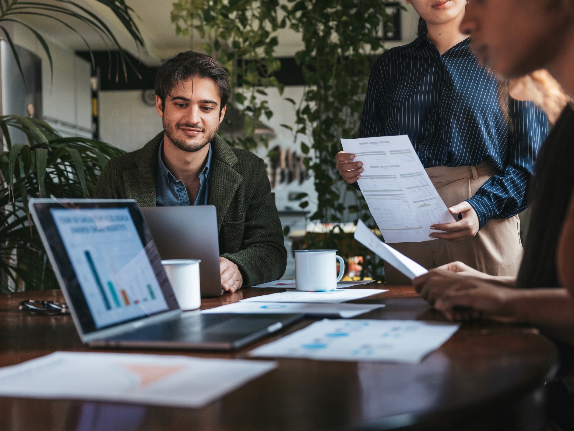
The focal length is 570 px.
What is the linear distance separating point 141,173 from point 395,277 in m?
0.89

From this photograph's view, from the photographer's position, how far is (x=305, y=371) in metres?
0.64

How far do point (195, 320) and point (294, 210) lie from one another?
5.46 metres

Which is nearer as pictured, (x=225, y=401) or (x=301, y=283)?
(x=225, y=401)

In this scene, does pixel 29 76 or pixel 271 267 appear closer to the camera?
pixel 271 267

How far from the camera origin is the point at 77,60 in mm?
6079

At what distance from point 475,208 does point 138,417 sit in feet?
4.31

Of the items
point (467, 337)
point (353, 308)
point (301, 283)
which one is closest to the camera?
point (467, 337)

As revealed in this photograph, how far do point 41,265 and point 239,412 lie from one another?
201 centimetres

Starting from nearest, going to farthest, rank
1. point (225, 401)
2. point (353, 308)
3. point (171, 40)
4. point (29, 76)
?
point (225, 401) < point (353, 308) < point (29, 76) < point (171, 40)

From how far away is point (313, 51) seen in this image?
2.90 meters

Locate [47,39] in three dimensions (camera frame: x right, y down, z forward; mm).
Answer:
(-2298, -1693, 5521)

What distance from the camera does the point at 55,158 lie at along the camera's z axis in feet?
7.15

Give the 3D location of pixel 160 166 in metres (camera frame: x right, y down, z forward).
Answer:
(-0.44, -0.17, 2.00)

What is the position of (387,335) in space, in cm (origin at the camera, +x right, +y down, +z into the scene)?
(14, 17, 80)

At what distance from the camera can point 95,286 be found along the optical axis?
0.87m

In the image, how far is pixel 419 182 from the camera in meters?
1.48

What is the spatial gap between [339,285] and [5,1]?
1.73m

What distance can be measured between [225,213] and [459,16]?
38.7 inches

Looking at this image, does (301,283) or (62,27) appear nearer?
(301,283)

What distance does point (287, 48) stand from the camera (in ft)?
21.2

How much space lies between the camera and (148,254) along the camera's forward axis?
1033 millimetres

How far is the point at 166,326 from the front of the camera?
0.92 metres
